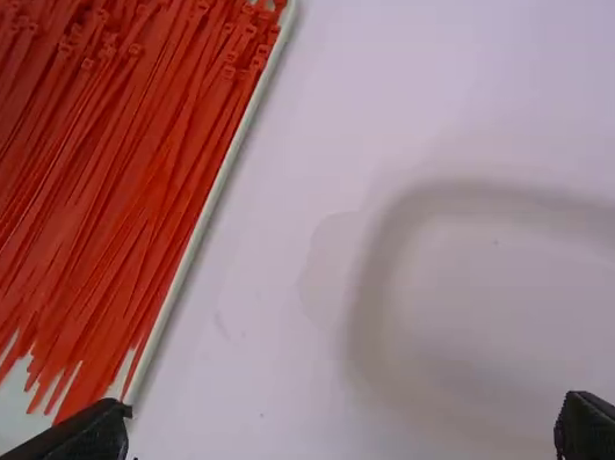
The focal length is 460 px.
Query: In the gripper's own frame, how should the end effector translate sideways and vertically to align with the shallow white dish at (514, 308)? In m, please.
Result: Move the gripper 0.095m to the right and 0.065m down.
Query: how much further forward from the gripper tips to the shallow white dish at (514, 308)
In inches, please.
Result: Close to 5.7in.
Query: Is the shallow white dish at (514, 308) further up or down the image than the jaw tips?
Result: In the image, the shallow white dish at (514, 308) appears further up.
